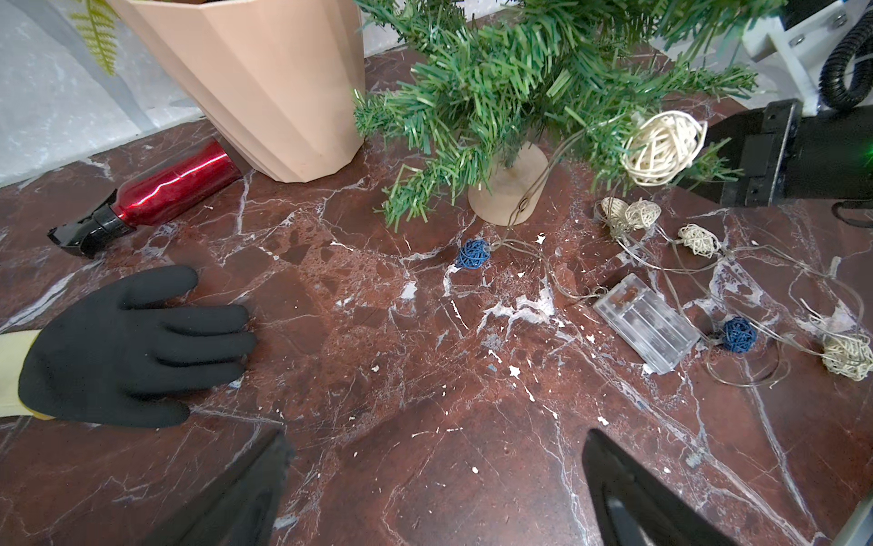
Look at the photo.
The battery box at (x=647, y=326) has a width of 5.4 cm.
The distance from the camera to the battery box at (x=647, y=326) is 28.2 cm.
